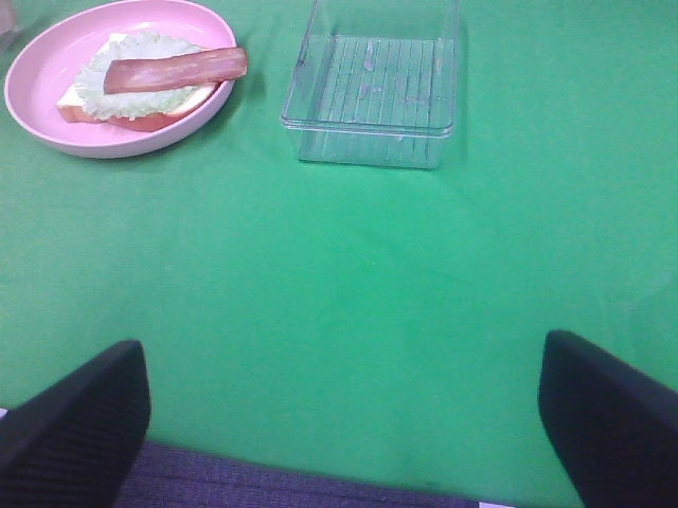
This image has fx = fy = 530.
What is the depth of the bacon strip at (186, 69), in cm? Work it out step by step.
True size: about 11.7 cm
Opposite edges: (105, 79), (247, 63)
Size in pixels = sqrt((247 - 105)^2 + (79 - 63)^2) = 143 px
Distance from the camera = focal length * true size / size in pixels = 530 * 11.7 / 143 = 43.4 cm
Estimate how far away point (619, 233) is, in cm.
37.2
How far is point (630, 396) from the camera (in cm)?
8.9
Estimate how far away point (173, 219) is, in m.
0.403
